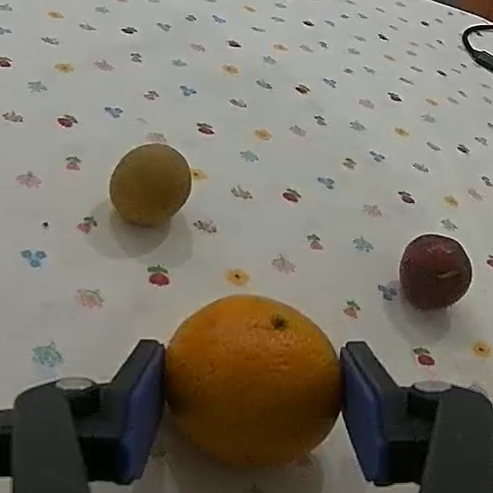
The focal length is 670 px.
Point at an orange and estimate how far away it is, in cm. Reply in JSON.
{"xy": [252, 378], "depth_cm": 13.3}
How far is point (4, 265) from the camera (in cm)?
18.2
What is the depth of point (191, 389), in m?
0.136
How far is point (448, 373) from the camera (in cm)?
20.7
